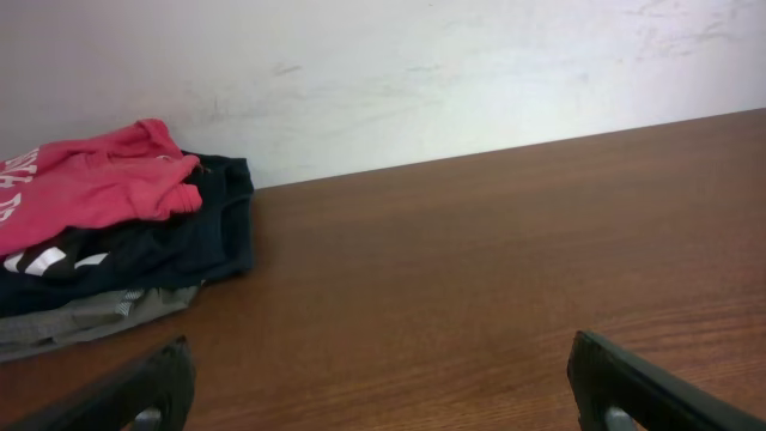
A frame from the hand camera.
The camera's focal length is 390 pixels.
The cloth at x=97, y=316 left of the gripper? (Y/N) Y
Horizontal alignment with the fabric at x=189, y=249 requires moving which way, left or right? Left
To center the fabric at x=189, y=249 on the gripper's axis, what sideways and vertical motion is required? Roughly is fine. Left by 0.19 m and down by 0.12 m
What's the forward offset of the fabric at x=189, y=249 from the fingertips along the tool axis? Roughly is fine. 0.25 m
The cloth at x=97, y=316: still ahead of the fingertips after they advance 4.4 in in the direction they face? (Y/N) Y
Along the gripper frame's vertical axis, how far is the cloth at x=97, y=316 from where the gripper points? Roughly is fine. Down by 0.16 m
